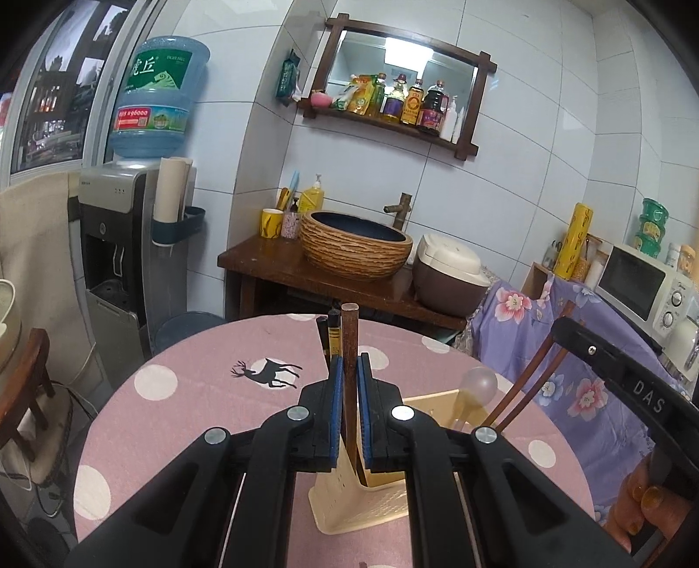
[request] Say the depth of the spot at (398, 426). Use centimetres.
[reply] 7.1
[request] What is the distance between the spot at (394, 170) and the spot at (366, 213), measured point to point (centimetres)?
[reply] 22.3
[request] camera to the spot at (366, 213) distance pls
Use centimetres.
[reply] 112.2
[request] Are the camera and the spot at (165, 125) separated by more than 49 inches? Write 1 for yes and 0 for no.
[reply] 0
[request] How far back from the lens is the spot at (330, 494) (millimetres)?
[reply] 173
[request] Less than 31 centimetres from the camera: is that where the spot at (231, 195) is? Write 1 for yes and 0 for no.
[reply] 0
